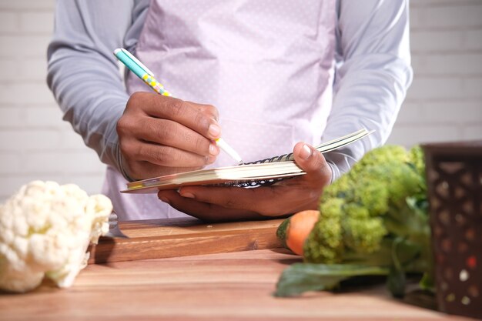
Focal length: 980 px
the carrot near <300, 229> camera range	28.2 in
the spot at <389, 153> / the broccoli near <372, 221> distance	2.3 in
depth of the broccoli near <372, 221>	23.8 in
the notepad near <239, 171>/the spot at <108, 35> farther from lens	The spot at <108, 35>
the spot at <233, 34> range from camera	45.0 in
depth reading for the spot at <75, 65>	45.4 in
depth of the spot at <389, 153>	25.2 in
